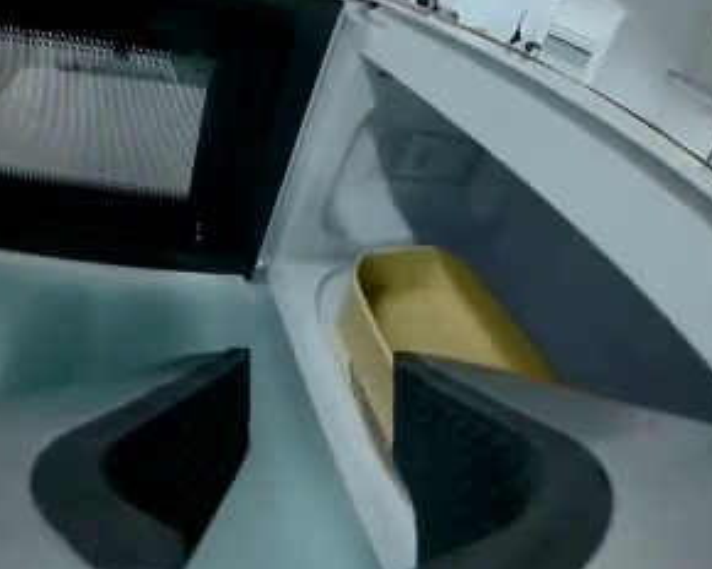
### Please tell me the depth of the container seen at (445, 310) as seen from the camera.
About 30 cm from the camera.

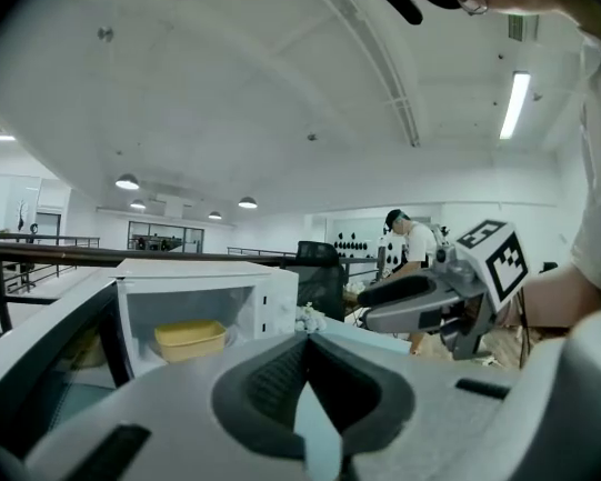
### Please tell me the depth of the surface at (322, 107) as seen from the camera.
About 249 cm from the camera.

